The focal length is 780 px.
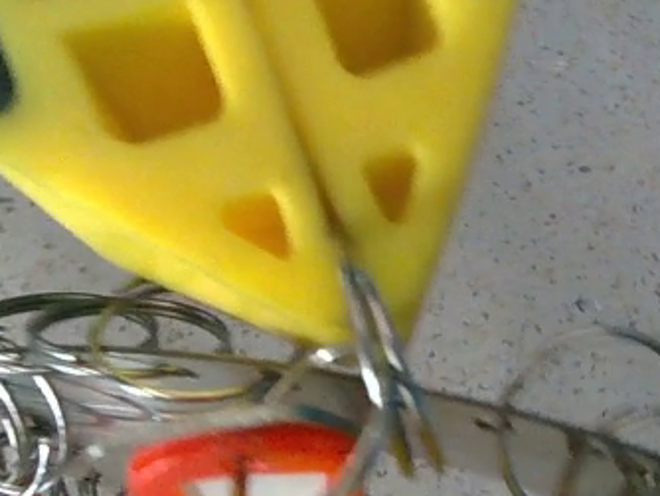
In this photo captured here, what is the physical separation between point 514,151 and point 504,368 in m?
0.098

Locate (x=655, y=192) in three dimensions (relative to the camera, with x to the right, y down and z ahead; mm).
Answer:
(139, -24, 318)

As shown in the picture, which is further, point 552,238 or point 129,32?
point 552,238

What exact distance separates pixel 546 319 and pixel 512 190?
58mm

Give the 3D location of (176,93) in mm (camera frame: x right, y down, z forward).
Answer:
(-13, -14, 72)

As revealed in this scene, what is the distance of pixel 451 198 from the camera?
6.9cm

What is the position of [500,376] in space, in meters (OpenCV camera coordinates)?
(0.062, 0.047, 0.275)

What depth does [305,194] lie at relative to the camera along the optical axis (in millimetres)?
66

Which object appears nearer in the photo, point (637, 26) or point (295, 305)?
point (295, 305)

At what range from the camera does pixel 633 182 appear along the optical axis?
320 mm

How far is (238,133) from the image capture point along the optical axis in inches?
2.57

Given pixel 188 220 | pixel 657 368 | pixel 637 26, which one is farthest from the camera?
pixel 637 26

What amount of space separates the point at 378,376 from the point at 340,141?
2.2 centimetres

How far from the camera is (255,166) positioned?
0.066m

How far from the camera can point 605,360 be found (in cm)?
28.0

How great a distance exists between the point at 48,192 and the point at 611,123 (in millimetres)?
310

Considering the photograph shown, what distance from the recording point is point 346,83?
0.067 meters

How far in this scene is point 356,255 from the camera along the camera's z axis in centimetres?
6.8

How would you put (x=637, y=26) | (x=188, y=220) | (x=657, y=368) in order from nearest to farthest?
(x=188, y=220), (x=657, y=368), (x=637, y=26)

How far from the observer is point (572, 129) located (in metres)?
0.331

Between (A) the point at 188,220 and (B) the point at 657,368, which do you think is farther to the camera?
(B) the point at 657,368
